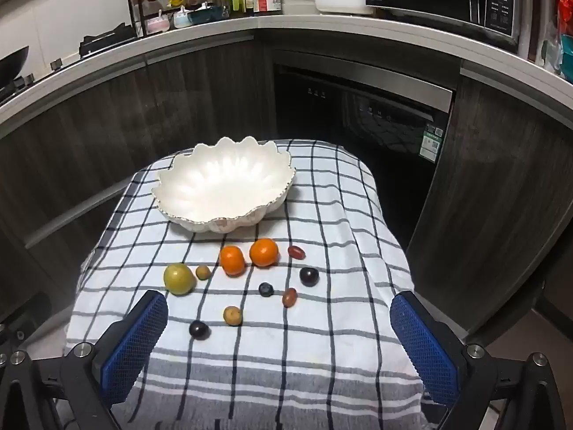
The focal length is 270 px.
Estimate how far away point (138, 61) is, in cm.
58.5
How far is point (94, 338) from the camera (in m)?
0.315
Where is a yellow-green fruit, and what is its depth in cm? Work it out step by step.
Pixel: (179, 279)
Endpoints: (166, 267), (191, 292)
Apparent size = √((191 − 166)² + (292 − 267)²) = 35 px
Real size ≈ 5.2 cm
Distance from the camera = focal length × real size / apparent size = 270 × 5.2 / 35 = 40.1 cm
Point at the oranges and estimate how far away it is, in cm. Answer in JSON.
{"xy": [265, 252], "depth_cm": 41.1}
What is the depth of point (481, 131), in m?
0.409
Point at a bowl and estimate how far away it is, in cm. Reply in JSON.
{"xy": [227, 181], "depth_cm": 60.4}
